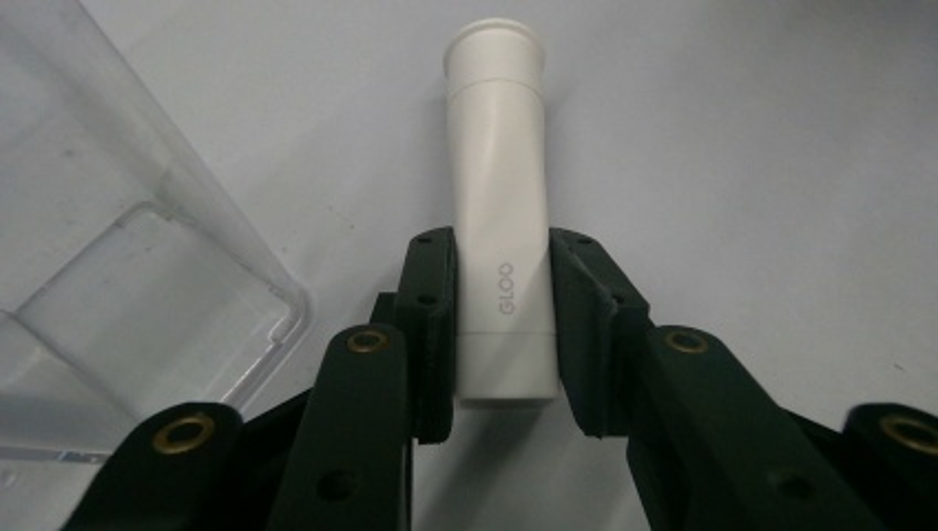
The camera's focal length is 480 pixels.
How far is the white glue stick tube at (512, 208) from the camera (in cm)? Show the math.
Real span ≈ 1.8 cm
Edges: (455, 211), (548, 207)
Span in pixels = √((548 − 455)² + (211 − 207)²) = 93 px
Depth = focal length × real span ÷ span in pixels = 480 × 1.8 ÷ 93 = 9.3 cm
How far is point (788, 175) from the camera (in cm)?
13.2
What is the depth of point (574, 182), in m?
0.13
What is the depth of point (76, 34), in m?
0.15
